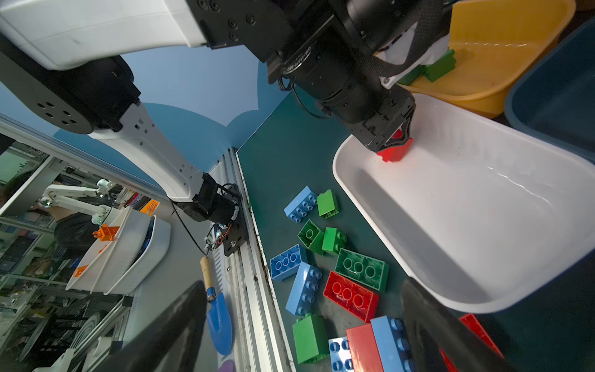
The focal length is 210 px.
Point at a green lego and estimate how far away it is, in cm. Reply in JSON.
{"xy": [310, 337], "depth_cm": 25.6}
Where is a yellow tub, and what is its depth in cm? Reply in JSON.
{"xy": [503, 33], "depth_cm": 30.6}
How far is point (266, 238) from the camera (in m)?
0.436
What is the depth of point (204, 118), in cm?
70.5
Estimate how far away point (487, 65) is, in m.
0.316
